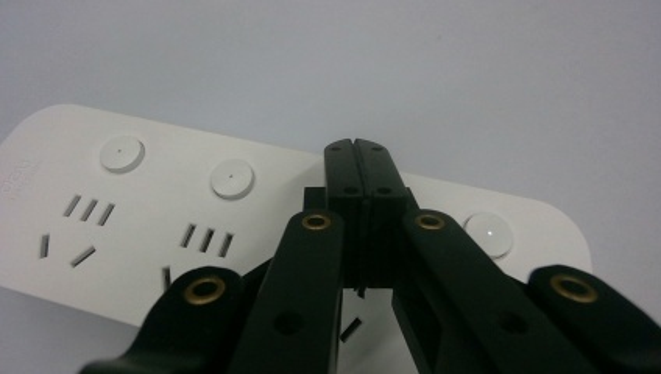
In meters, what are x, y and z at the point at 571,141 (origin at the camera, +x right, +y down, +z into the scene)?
(0.114, -0.022, 0.160)

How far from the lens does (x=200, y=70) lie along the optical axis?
182mm

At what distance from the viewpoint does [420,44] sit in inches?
7.49

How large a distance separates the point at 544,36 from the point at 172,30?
21.6 centimetres

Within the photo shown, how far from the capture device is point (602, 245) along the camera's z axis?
13.6 centimetres

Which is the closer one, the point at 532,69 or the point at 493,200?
the point at 493,200

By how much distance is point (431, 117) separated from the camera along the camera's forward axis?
16.7 centimetres

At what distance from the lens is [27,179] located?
11.5cm

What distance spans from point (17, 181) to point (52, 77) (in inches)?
3.87

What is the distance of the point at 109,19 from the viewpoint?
20.2 centimetres

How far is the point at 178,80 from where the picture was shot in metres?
0.179

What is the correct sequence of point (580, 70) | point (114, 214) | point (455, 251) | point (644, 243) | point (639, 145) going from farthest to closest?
point (580, 70), point (639, 145), point (644, 243), point (114, 214), point (455, 251)

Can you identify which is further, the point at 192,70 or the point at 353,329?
the point at 192,70

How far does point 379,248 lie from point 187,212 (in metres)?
0.064

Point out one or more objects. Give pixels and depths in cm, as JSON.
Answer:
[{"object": "power strip", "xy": [141, 211], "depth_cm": 11.0}]

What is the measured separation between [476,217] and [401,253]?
1.66 inches

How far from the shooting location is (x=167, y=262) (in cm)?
10.2

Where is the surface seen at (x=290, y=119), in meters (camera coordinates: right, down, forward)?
(-0.020, -0.034, 0.167)
